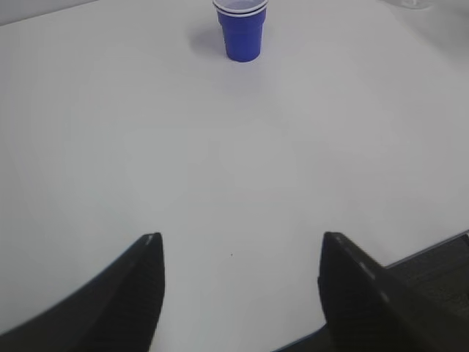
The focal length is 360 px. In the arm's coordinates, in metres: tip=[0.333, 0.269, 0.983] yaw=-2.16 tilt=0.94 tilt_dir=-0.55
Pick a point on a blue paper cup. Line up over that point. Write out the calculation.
Blue paper cup: pixel (241, 29)
Where the gripper would land: (248, 344)
Gap right in the image: about -0.005 m
Gap up in the image: about 0.359 m
Image right, in the arm's axes = (cos(yaw), sin(yaw)) = (cos(-2.16), sin(-2.16)) = (-0.556, -0.831)
Image up, in the arm's axes = (-sin(yaw), cos(yaw)) = (0.831, -0.556)
Move = gap right * image right + gap up * image up = -0.005 * (-0.556, -0.831) + 0.359 * (0.831, -0.556) = (0.301, -0.195) m
Target = tip + move = (0.333, 0.269) + (0.301, -0.195) = (0.634, 0.074) m
Distance to move = sqrt(0.301^2 + (-0.195)^2) = 0.359 m
Already lined up (within 0.02 m)? 0.359 >= 0.02, so no
